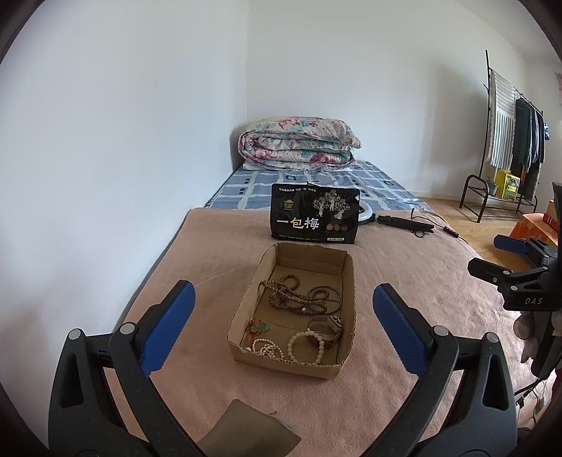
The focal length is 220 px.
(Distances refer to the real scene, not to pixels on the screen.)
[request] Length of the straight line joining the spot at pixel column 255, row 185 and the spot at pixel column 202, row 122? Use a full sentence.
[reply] The straight-line distance between the spot at pixel column 255, row 185 and the spot at pixel column 202, row 122 is 15.9 in.
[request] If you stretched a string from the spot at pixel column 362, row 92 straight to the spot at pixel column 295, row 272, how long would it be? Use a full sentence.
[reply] The 3D distance between the spot at pixel column 362, row 92 and the spot at pixel column 295, row 272 comes to 65.3 in.
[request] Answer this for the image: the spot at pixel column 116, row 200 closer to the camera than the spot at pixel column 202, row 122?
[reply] Yes
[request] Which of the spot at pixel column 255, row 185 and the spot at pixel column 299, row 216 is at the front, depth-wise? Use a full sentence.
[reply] Looking at the spot at pixel column 255, row 185 and the spot at pixel column 299, row 216, the camera sits closer to the spot at pixel column 299, row 216.
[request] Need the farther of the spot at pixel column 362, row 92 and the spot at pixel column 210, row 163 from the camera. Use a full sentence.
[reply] Of the spot at pixel column 362, row 92 and the spot at pixel column 210, row 163, the one with the larger depth is the spot at pixel column 362, row 92.
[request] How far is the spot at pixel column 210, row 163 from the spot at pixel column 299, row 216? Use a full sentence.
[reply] The Euclidean distance from the spot at pixel column 210, row 163 to the spot at pixel column 299, row 216 measures 21.7 in.
